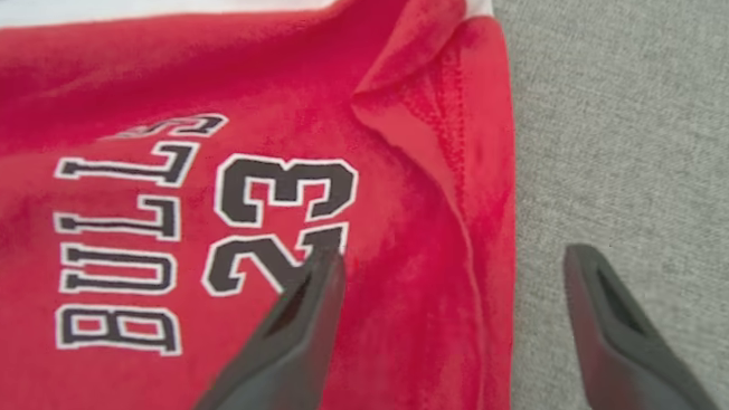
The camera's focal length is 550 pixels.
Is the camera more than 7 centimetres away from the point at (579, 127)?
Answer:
yep
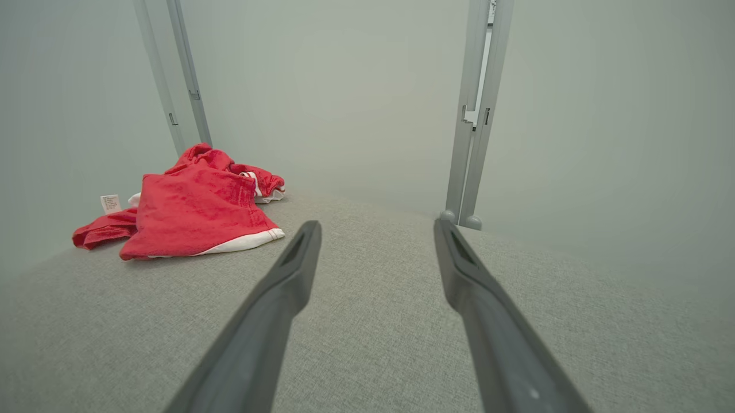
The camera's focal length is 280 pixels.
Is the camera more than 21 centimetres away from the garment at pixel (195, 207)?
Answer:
yep
